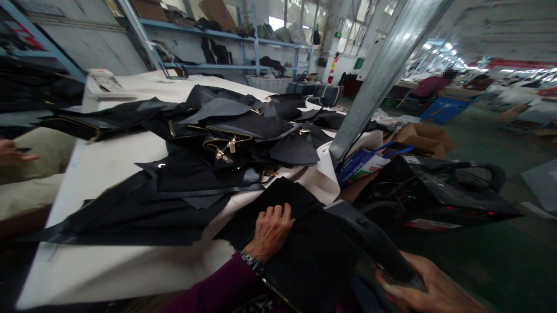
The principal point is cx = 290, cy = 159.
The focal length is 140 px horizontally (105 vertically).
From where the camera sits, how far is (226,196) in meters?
0.320

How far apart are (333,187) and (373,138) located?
74.4 cm

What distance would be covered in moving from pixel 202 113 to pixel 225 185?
35.8 centimetres

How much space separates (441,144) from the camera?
1336 mm

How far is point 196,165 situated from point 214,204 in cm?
15.8

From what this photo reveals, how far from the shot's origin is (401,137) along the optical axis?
156.1 centimetres

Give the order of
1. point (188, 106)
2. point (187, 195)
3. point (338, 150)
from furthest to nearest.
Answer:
point (188, 106) → point (338, 150) → point (187, 195)

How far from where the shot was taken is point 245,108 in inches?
21.50

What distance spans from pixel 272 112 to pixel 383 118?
5.399ft

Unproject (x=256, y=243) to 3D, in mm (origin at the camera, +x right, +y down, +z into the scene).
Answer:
(-71, 234, 282)

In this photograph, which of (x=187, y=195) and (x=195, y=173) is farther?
(x=195, y=173)

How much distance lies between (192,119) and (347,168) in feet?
2.863

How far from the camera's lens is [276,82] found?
3.051 meters

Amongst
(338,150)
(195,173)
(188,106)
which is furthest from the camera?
(188,106)

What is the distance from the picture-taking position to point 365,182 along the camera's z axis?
0.876 m

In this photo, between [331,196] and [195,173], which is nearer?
[195,173]

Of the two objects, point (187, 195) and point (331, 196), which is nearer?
point (187, 195)

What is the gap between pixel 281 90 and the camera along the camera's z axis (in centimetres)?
334.7

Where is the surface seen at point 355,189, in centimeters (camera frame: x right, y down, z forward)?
(40.8, 25.4, 85.8)

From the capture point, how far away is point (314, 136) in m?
0.607

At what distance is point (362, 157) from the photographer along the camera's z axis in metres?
0.851

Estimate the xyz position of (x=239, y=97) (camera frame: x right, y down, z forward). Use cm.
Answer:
(-25.1, -40.6, 66.3)

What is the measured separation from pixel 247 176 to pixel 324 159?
247 mm
